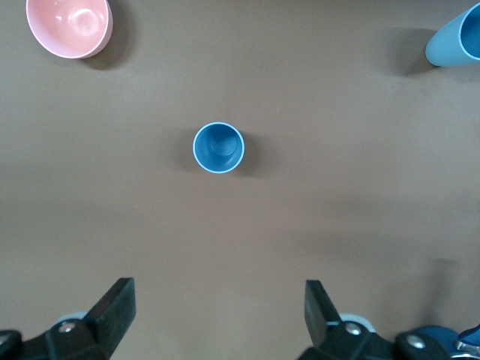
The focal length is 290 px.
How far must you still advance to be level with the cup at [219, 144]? around 39.6 cm
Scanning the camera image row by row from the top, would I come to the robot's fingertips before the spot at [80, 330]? yes
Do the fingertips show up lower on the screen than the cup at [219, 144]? yes
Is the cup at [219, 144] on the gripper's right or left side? left
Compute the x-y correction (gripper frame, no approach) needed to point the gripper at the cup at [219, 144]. 2.8 cm left; 8.4 cm up
